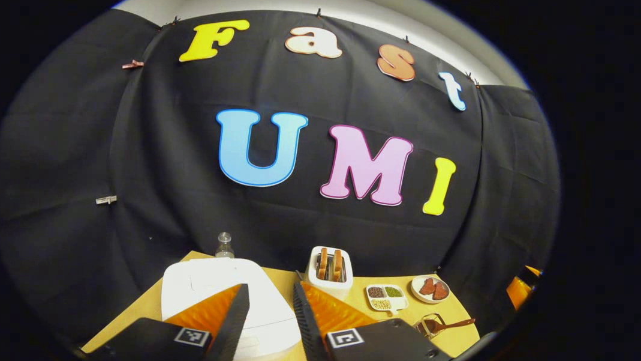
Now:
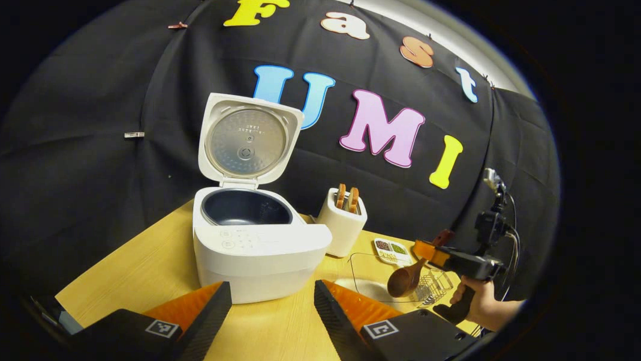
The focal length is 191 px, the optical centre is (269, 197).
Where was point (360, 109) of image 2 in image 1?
[339, 148]
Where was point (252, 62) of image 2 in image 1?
[213, 106]
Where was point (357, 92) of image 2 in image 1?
[334, 129]
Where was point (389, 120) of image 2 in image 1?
[373, 156]
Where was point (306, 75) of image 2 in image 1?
[275, 117]
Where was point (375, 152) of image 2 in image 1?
[360, 196]
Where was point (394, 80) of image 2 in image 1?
[375, 104]
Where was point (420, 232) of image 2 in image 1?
[417, 263]
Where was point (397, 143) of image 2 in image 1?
[384, 181]
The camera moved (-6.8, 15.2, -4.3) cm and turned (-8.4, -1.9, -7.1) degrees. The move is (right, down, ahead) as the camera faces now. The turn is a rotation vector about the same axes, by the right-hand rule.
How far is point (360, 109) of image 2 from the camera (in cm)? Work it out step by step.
Same point in image 1: (339, 148)
Lens distortion: too large to triangulate
Estimated depth ≈ 63.5 cm
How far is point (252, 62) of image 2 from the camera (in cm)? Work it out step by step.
Same point in image 1: (213, 106)
Lens distortion: too large to triangulate
Estimated depth ≈ 63.4 cm
